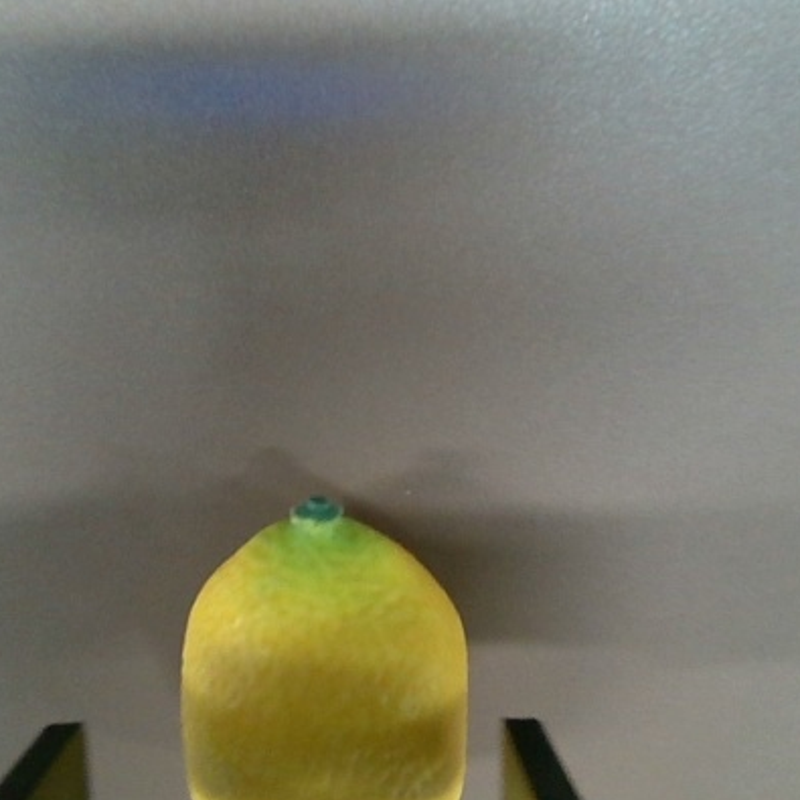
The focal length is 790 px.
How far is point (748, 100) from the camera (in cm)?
13.2
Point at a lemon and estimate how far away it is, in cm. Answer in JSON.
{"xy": [327, 653], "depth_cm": 13.8}
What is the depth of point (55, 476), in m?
0.18
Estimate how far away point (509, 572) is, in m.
0.18
